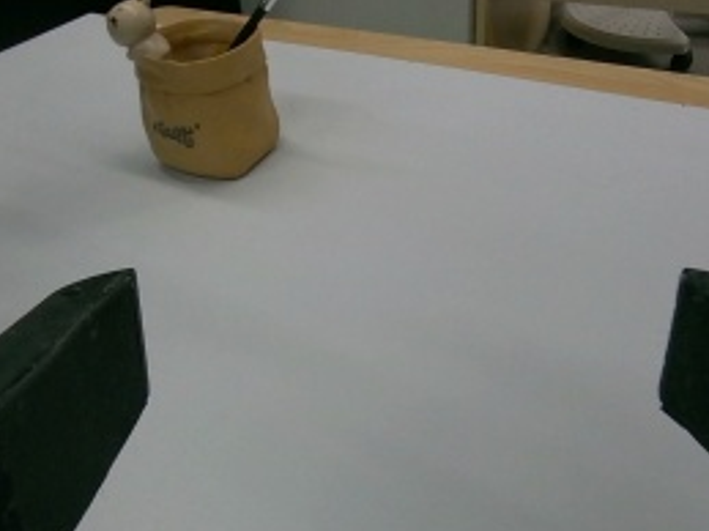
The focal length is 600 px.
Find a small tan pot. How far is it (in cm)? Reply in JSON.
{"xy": [206, 102], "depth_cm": 33.3}
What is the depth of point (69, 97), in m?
0.489
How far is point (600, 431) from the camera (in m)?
0.214
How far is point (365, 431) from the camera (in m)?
0.224
